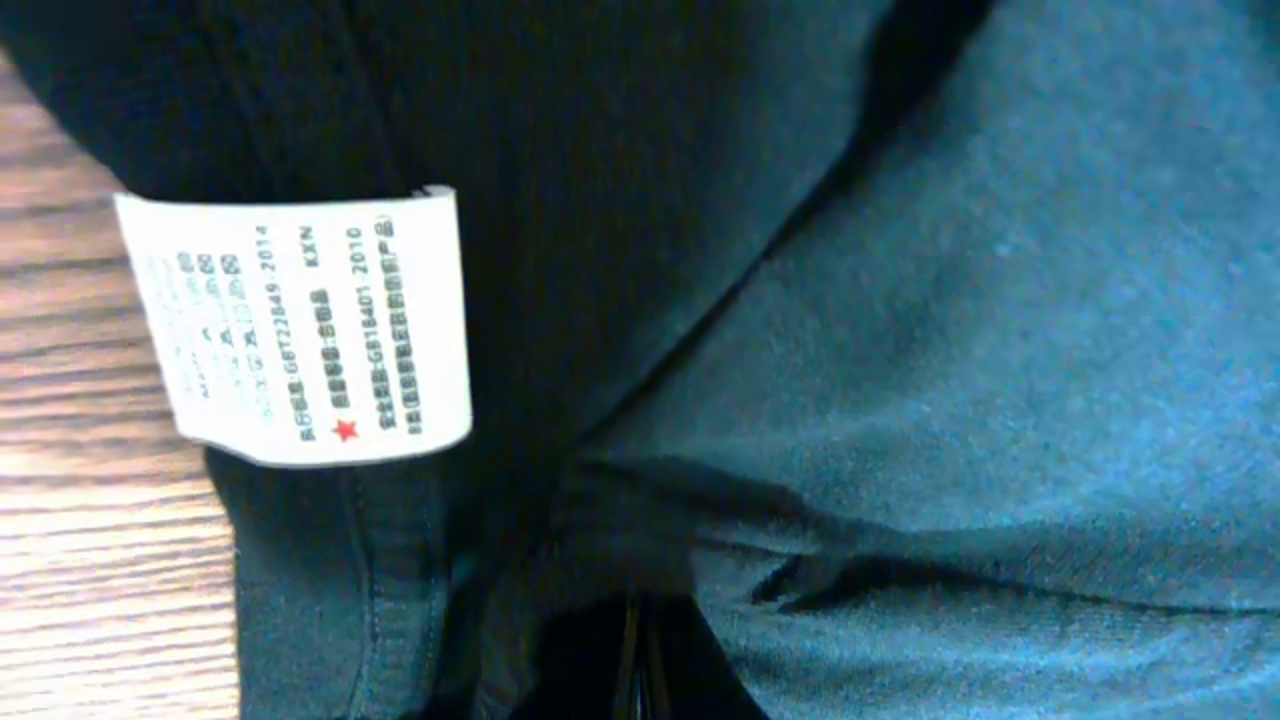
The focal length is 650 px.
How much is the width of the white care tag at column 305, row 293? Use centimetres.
3.0 centimetres
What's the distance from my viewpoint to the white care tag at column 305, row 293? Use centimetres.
6.3 centimetres
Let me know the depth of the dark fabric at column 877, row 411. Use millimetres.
79 millimetres
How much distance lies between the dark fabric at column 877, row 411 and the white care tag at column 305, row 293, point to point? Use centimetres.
6.5 centimetres
